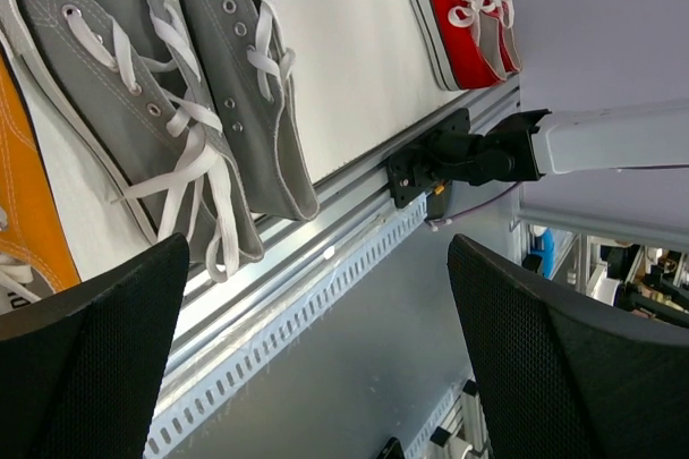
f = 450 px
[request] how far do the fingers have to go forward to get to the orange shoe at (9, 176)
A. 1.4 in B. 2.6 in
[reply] B. 2.6 in
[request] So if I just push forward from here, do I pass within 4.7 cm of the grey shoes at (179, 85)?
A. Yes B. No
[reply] B. No
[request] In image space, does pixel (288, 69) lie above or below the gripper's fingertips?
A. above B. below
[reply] A. above
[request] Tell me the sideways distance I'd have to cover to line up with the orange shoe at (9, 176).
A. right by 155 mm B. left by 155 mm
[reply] B. left by 155 mm
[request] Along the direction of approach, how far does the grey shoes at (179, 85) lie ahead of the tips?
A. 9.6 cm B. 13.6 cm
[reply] B. 13.6 cm
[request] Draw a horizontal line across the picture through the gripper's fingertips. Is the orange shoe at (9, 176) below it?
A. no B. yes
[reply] A. no
